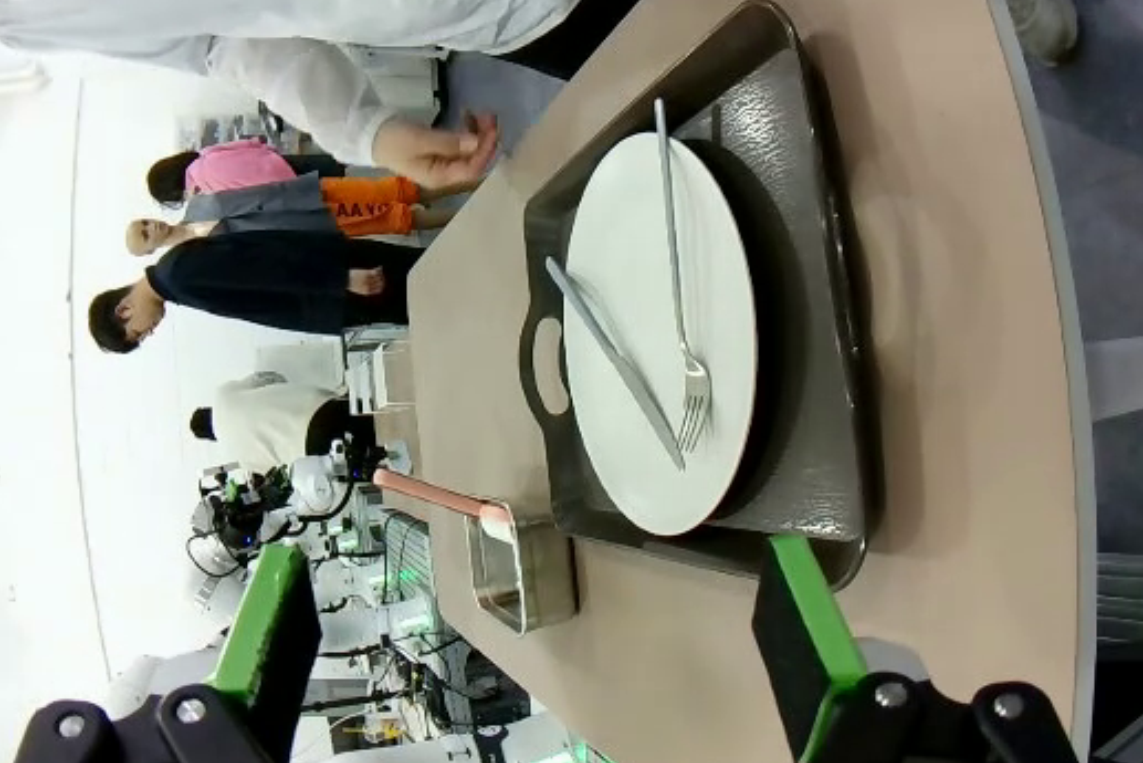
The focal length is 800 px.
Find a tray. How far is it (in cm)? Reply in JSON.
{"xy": [757, 127], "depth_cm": 41.8}
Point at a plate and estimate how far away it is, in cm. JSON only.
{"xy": [620, 264], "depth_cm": 55.3}
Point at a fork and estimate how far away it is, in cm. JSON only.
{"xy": [697, 379], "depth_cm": 46.8}
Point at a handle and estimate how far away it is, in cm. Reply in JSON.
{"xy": [664, 138], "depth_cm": 46.2}
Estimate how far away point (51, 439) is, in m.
4.260
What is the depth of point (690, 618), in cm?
51.9
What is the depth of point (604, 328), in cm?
58.4
